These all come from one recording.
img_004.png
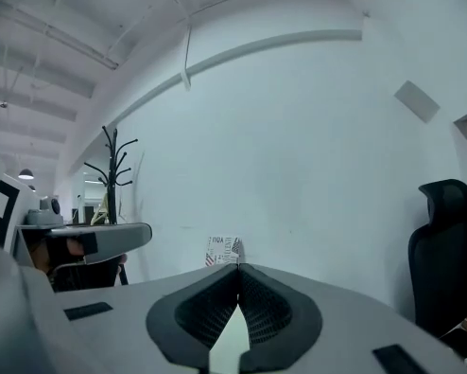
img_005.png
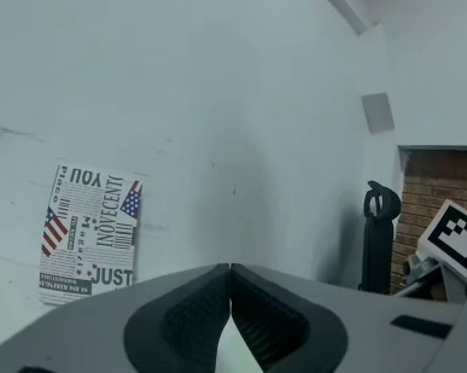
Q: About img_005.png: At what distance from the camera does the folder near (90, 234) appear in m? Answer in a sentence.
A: Looking through the camera, the folder near (90, 234) is about 0.275 m away.
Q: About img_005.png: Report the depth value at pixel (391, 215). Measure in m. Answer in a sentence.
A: In camera coordinates, pixel (391, 215) has a depth of 0.681 m.
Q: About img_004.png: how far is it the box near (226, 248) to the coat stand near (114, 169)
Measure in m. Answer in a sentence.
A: distance from the box near (226, 248) to the coat stand near (114, 169) is roughly 0.885 m
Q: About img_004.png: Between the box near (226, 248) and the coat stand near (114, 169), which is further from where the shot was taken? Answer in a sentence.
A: When the coat stand near (114, 169) and the box near (226, 248) are compared by camera distance, the farther is the coat stand.
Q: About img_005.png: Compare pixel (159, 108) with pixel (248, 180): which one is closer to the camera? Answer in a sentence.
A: Between pixel (159, 108) and pixel (248, 180), the one closer to the camera is pixel (159, 108).
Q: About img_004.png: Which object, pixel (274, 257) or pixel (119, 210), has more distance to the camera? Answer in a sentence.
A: When pixel (274, 257) and pixel (119, 210) are compared by camera distance, the farther is pixel (119, 210).
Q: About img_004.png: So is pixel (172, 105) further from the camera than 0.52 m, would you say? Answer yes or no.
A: yes
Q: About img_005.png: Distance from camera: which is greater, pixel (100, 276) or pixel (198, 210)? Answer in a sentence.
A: Comparing pixel (198, 210) and pixel (100, 276), the more distant object is pixel (198, 210).
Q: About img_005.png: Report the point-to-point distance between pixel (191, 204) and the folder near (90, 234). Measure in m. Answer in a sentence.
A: The distance of pixel (191, 204) from the folder near (90, 234) is about 0.232 m.
